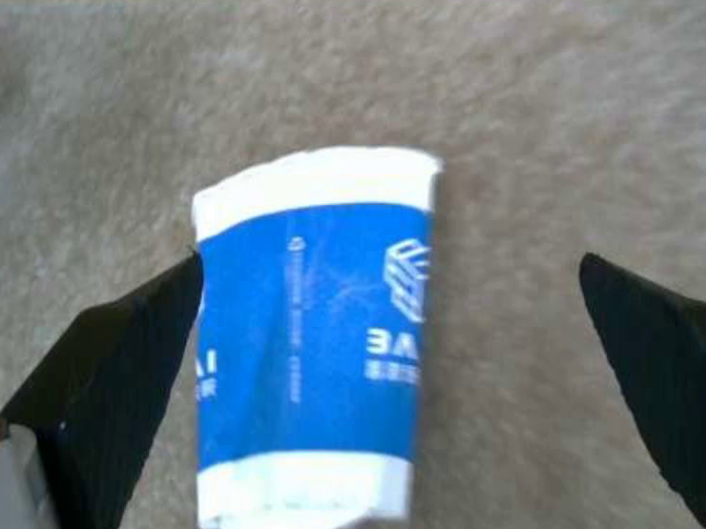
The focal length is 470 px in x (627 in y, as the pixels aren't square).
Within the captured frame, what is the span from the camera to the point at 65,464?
2.86 inches

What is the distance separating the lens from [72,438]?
7.3cm

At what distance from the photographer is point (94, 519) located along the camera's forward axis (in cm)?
7.7

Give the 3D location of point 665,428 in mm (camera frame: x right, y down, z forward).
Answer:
(62, 25, 91)

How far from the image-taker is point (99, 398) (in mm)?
81

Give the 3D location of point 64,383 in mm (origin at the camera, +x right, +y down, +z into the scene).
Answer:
(-50, 15, 79)

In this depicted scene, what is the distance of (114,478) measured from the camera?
8.4 centimetres

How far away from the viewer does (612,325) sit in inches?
4.24

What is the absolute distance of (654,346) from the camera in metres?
0.094

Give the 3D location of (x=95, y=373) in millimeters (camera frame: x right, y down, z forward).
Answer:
(-45, 14, 81)

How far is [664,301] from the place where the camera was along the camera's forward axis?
92mm

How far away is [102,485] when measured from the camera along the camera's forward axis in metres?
0.080
